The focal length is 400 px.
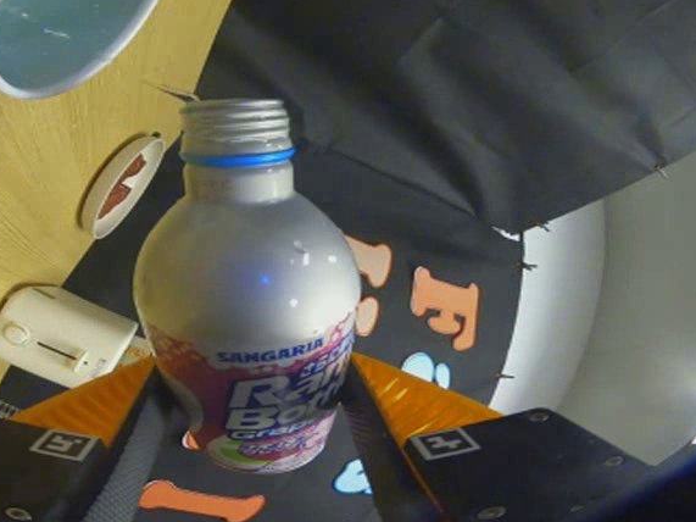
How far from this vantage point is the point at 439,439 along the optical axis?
89mm

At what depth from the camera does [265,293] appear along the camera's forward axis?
0.09 meters

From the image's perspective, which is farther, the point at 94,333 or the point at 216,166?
the point at 94,333

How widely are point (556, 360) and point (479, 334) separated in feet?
2.45

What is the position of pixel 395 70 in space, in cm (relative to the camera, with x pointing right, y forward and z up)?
(12.4, 76.1, 45.5)

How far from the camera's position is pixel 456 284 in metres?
1.16

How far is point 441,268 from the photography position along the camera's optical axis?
1.15 m

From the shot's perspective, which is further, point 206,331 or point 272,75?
point 272,75

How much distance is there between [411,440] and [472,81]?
880 mm

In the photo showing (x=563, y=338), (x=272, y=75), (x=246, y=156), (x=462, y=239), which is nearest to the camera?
(x=246, y=156)

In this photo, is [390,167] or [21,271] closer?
[21,271]

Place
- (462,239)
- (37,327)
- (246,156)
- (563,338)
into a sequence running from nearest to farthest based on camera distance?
(246,156)
(37,327)
(462,239)
(563,338)

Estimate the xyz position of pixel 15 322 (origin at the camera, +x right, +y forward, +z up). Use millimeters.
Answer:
(-388, 352, -102)

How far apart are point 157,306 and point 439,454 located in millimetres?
83

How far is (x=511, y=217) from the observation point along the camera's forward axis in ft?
3.90

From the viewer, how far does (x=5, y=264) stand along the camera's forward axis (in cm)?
31.3

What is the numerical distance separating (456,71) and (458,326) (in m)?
0.78

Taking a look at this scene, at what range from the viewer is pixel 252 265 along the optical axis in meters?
0.09

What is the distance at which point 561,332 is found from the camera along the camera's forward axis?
1.60 metres

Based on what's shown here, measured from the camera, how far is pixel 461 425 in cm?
10.1

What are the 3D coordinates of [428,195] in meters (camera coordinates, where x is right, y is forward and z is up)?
(0.237, 1.122, 0.206)

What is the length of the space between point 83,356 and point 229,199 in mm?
436

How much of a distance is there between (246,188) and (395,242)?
1.00m
